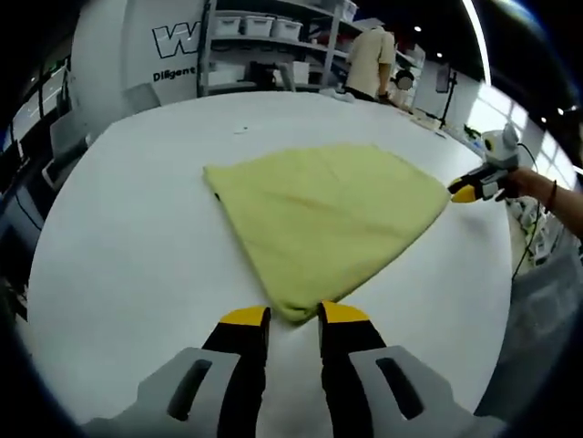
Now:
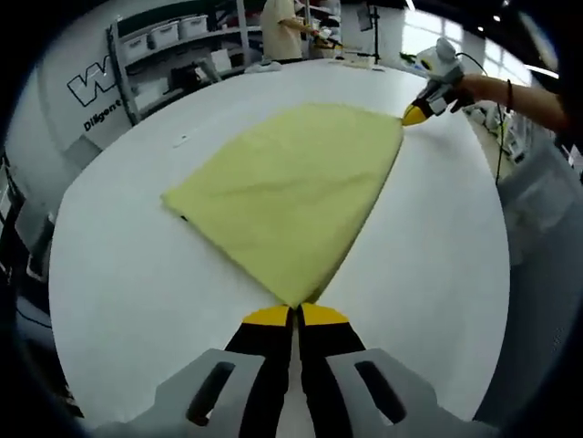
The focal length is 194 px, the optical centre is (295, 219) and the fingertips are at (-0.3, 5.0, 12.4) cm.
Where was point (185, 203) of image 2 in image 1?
[223, 184]
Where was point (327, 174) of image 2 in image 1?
[366, 215]
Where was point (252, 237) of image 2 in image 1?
[274, 242]
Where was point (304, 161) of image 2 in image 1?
[350, 196]
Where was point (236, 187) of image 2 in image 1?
[279, 193]
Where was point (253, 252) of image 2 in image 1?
[270, 255]
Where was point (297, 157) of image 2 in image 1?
[344, 190]
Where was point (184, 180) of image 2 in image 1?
[231, 165]
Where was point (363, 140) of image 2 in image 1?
[408, 197]
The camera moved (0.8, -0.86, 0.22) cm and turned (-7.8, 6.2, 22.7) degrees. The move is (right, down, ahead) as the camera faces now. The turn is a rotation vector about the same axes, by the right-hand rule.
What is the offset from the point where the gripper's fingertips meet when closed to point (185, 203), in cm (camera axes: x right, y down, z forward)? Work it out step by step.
Match in image 1: (223, 184)
Lens distortion: too large to triangulate
Estimated depth ≈ 19.8 cm
Right of the camera ≈ -12.8 cm
Down from the camera ≈ -1.9 cm
From the fingertips = (right, down, depth) - fingertips = (-12.8, -1.9, 19.8) - (-0.3, 5.0, 12.4) = (-12.5, -6.9, 7.4) cm
Is that point where the fingertips would close? no
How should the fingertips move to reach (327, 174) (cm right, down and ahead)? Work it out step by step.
Match in image 1: (366, 215)
Lens distortion: small
Corrected for the turn = (366, 215) rotated by (7.8, -6.2, -22.7) degrees = (333, 167)
Parallax in y = 167 - 174 = -7 px, too small to triangulate
Estimated depth ≈ 20.1 cm
Right of the camera = (x - centre x) × depth / focal length = (327 - 295) × 20.1 / 194 = 3.3 cm
Down from the camera = (y - centre y) × depth / focal length = (174 - 219) × 20.1 / 194 = -4.7 cm
From the fingertips = (right, down, depth) - fingertips = (3.3, -4.7, 20.1) - (-0.3, 5.0, 12.4) = (3.6, -9.7, 7.7) cm
Is that point where the fingertips would close? no
